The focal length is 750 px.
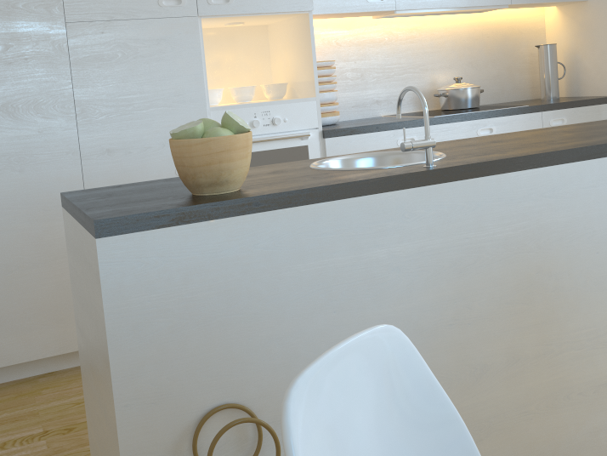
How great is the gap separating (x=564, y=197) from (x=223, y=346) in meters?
1.04

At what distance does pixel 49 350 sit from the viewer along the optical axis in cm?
337

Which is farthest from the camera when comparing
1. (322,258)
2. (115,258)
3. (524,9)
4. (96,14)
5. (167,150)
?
(524,9)

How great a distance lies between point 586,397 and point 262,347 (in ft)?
3.40

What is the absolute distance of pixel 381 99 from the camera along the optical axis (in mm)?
4550

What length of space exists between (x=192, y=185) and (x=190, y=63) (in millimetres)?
1781

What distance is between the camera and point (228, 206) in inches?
67.4

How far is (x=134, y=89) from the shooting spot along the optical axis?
3.35m

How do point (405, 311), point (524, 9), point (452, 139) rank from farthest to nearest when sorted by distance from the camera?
point (524, 9) → point (452, 139) → point (405, 311)

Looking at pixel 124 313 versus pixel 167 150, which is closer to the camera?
pixel 124 313

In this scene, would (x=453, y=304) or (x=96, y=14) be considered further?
(x=96, y=14)

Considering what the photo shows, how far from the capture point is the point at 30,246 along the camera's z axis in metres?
3.27

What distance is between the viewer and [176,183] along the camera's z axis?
2111 millimetres

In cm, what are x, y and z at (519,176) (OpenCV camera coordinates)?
(58, -14, 204)

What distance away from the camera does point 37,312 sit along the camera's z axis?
3321 millimetres

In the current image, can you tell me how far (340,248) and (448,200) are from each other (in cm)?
33

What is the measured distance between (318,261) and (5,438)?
1667 mm

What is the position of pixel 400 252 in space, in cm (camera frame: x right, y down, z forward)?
(25, 6, 192)

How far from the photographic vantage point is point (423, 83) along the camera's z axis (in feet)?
15.3

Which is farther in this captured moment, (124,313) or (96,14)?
(96,14)

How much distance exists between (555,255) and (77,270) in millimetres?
1302

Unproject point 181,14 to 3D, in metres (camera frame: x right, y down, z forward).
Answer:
(-0.56, -0.98, 3.39)

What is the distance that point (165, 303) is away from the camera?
1684mm
